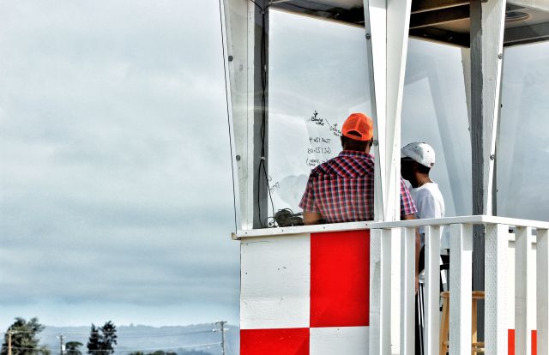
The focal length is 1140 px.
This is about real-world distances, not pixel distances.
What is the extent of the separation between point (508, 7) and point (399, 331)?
82.8 inches

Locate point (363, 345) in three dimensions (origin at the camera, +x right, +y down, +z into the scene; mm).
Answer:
(446, 843, 5730)

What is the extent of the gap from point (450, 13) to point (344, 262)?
1792mm

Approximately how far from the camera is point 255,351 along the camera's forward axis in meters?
6.24

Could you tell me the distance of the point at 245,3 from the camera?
6586mm

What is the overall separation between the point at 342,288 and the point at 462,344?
2.63 feet

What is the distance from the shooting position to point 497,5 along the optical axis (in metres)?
6.37

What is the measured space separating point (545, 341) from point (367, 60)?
169cm

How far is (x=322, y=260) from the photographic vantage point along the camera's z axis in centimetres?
591

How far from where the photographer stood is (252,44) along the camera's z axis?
655 cm

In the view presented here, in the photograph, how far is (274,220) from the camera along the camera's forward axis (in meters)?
6.27

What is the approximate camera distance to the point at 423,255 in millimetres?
6238

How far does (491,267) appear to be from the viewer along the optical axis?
5328 mm

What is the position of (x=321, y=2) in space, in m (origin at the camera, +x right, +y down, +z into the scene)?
(0.26, -0.97, 6.32)

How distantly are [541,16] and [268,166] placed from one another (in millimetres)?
1925

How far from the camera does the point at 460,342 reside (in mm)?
5250

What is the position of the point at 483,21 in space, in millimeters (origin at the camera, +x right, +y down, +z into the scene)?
(1175, -881, 6414)

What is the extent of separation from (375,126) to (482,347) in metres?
1.41

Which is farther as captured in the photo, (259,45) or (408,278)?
(259,45)
